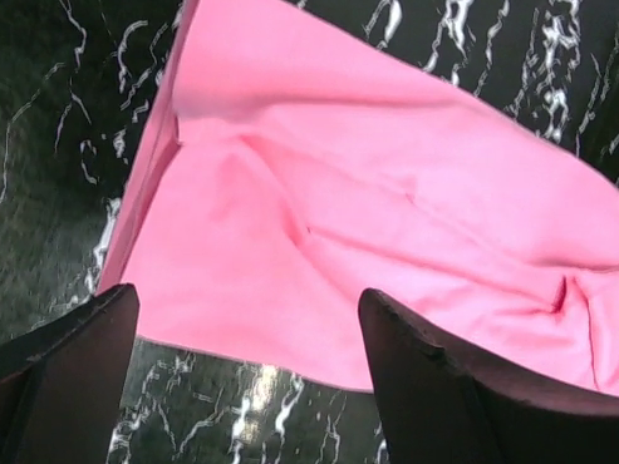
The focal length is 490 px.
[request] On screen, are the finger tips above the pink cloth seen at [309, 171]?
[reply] no
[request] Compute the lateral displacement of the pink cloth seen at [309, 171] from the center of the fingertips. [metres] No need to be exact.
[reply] right 0.04 m
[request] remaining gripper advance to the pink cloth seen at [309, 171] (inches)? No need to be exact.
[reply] 6 in
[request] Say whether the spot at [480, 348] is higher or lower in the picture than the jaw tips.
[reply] lower
